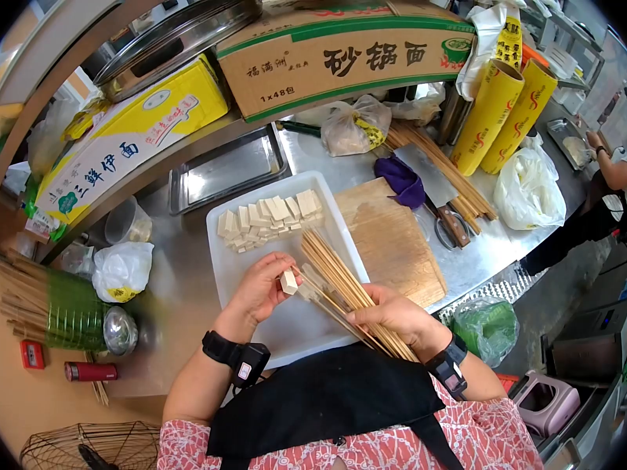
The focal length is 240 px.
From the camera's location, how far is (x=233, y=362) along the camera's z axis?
28.4 cm

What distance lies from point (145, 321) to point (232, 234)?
0.453 metres

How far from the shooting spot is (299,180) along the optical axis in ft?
1.683

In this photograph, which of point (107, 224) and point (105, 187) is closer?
point (105, 187)

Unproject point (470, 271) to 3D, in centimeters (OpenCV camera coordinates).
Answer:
(40.0, 9.0, 51.6)

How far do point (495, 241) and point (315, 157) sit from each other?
23.35 inches

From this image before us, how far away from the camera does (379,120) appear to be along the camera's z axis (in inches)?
24.79

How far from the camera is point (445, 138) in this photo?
25.80 inches

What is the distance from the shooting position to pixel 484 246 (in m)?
0.538

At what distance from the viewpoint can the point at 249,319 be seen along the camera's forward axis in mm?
311

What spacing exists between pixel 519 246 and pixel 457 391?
549 mm

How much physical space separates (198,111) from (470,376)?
0.587 meters

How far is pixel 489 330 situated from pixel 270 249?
1.279 metres

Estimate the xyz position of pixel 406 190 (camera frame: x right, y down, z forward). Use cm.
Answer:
(22.5, -10.9, 55.1)

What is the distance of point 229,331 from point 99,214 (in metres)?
0.496

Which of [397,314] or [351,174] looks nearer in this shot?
[397,314]

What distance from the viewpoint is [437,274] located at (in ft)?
1.634

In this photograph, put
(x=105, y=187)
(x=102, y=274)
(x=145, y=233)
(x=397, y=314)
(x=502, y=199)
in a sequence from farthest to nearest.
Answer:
1. (x=145, y=233)
2. (x=502, y=199)
3. (x=102, y=274)
4. (x=105, y=187)
5. (x=397, y=314)

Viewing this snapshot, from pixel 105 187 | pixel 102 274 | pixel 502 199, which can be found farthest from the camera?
pixel 502 199

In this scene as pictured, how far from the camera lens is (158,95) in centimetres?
27.5

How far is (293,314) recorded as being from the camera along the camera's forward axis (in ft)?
1.623

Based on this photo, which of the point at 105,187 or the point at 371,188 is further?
the point at 371,188

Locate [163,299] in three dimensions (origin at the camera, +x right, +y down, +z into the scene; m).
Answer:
(-0.512, 0.218, 0.691)
